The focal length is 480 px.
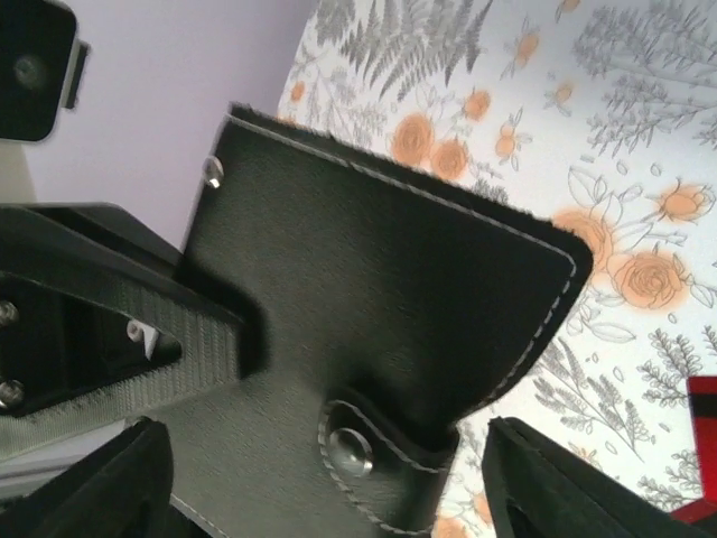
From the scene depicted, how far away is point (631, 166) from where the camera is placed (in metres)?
0.25

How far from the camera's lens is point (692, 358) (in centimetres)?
22.7

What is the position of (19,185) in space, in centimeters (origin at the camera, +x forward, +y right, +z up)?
(14.0, -10.4, 2.6)

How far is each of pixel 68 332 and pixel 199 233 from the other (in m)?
0.05

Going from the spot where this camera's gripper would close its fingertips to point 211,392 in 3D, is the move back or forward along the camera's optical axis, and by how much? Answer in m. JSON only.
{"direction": "forward", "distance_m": 0.022}

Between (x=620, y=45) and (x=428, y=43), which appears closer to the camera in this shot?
(x=620, y=45)

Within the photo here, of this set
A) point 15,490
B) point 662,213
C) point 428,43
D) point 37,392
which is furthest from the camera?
point 15,490

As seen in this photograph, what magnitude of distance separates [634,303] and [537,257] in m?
0.18

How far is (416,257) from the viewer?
0.324ft

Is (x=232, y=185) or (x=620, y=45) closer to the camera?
(x=232, y=185)

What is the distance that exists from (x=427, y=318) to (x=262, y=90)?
1.666ft

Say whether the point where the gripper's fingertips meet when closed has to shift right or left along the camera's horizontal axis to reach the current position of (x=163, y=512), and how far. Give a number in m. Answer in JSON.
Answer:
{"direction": "left", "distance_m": 0.032}

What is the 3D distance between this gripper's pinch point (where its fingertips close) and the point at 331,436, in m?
0.01

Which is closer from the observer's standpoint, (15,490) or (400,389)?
(400,389)

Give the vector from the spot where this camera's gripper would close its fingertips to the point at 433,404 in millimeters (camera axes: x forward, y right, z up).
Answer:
(9, 21, 6)

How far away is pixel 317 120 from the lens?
453 mm

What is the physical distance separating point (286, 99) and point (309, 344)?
43.7 centimetres

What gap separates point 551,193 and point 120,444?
26.3 centimetres

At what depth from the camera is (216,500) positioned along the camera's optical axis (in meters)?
0.12

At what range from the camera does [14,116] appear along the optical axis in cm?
12.8

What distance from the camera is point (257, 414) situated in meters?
0.11

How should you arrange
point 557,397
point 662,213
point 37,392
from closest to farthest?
1. point 37,392
2. point 662,213
3. point 557,397

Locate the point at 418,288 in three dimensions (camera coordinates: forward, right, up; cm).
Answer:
(10.0, 1.2, -0.4)

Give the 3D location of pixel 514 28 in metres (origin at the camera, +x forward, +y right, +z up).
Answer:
(0.306, 0.096, 0.149)

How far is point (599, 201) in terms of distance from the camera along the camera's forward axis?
262 mm

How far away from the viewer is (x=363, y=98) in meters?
0.41

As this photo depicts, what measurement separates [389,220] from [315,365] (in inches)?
1.46
